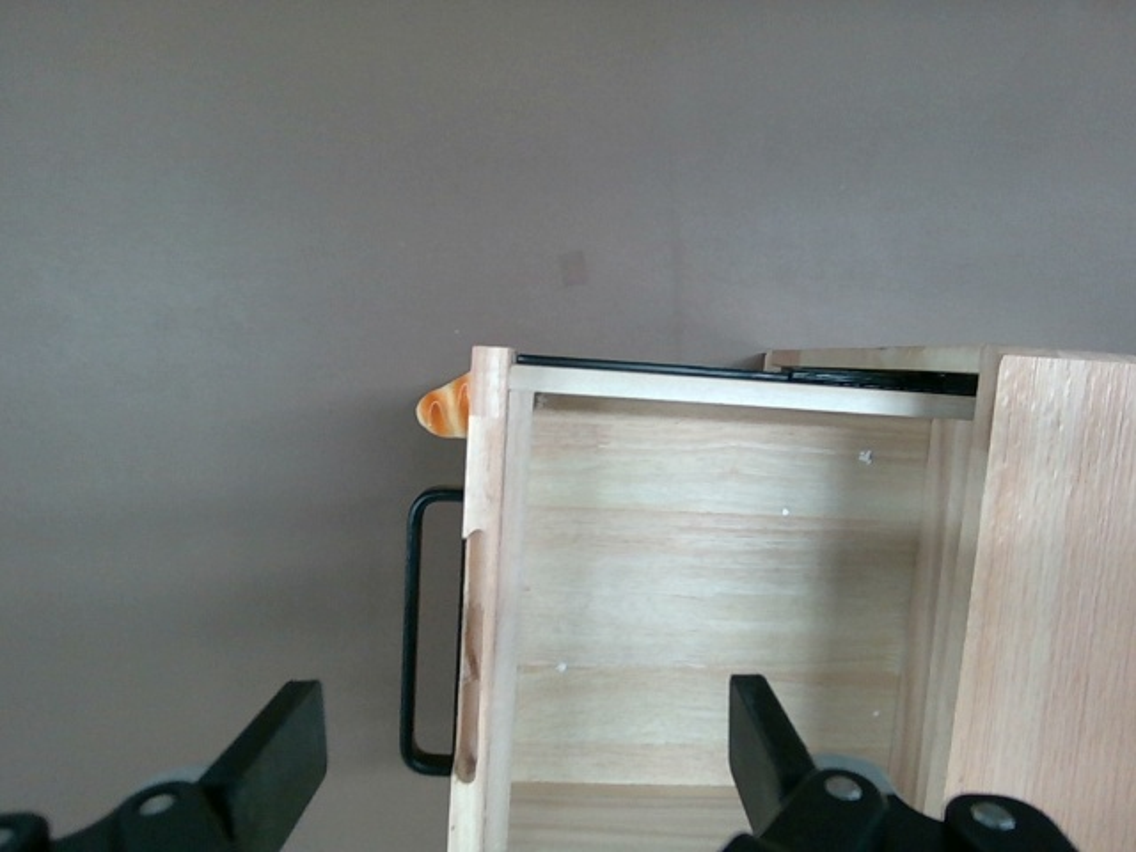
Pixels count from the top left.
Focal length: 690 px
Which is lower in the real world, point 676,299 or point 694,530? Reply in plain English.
Of point 676,299 and point 694,530, point 676,299 is lower.
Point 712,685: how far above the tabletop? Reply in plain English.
Measured up from the tabletop, point 712,685 is at 20.8 centimeters.
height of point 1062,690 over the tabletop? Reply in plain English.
Point 1062,690 is 33.2 centimeters above the tabletop.
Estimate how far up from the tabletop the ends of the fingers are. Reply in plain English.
To bring its tips level with the tabletop, the hand must descend 48.1 centimeters.
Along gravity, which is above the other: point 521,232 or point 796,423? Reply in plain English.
The one that's higher is point 796,423.
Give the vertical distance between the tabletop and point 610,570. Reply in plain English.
Relative to the tabletop, the height of point 610,570 is 21.0 centimeters.
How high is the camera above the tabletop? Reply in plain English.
The camera is 63.7 centimeters above the tabletop.
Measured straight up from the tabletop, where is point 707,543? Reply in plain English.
Measured up from the tabletop, point 707,543 is at 20.9 centimeters.
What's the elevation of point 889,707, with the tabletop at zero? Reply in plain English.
Measured up from the tabletop, point 889,707 is at 20.8 centimeters.
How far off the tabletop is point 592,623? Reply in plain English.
Measured up from the tabletop, point 592,623 is at 20.9 centimeters.
